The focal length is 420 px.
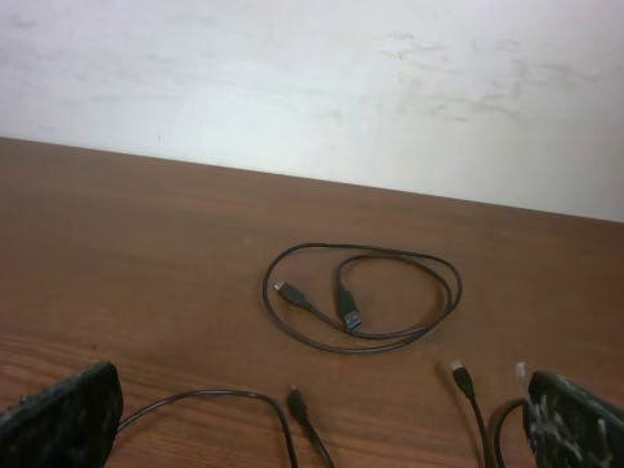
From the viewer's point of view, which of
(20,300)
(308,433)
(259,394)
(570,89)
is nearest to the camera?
(308,433)

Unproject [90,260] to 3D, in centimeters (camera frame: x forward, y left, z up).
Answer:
(42.0, 21.7, -2.6)

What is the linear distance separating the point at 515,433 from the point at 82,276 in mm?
381

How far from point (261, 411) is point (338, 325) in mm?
102

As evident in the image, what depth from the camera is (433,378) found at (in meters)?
0.32

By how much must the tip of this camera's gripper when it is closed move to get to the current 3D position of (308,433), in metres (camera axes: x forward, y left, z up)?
(0.177, 0.005, -0.094)

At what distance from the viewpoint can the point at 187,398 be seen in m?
0.29

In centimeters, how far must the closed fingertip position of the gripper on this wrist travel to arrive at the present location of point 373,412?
21.5

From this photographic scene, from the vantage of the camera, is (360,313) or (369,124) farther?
(369,124)

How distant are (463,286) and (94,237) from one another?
39.0 cm

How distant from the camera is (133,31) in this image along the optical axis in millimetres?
584

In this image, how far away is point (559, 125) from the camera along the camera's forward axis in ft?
1.79

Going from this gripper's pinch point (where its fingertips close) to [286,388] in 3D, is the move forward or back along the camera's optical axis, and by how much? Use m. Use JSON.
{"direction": "forward", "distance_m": 0.206}

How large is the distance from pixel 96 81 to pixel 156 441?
555 millimetres

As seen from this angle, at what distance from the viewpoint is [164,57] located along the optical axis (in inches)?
23.38

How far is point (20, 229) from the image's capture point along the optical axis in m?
0.46

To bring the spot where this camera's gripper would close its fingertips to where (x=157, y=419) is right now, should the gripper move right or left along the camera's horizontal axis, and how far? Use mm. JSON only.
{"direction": "left", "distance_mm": 102}

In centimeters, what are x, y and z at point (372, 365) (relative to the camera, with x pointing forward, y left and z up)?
(32.3, -4.7, -10.2)

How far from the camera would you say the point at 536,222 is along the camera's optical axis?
1.844 ft

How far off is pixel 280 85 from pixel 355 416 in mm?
452

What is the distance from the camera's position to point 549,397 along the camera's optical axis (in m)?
0.08

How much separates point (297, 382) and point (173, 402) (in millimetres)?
85

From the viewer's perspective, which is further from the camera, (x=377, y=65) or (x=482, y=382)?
(x=377, y=65)

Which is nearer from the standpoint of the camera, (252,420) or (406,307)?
(252,420)

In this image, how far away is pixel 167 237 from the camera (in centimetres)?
46.5

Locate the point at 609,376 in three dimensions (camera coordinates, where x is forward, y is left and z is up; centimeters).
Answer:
(32.7, -23.8, -11.4)

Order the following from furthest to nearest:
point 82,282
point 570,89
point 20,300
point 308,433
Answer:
point 570,89, point 82,282, point 20,300, point 308,433
